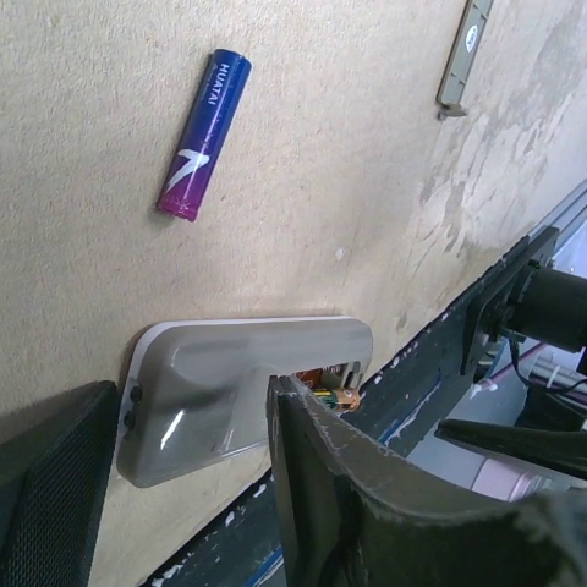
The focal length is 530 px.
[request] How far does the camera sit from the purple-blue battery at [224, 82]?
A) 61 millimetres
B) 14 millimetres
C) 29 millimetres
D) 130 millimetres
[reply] D) 130 millimetres
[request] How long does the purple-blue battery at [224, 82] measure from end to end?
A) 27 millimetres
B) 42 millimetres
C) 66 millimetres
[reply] B) 42 millimetres
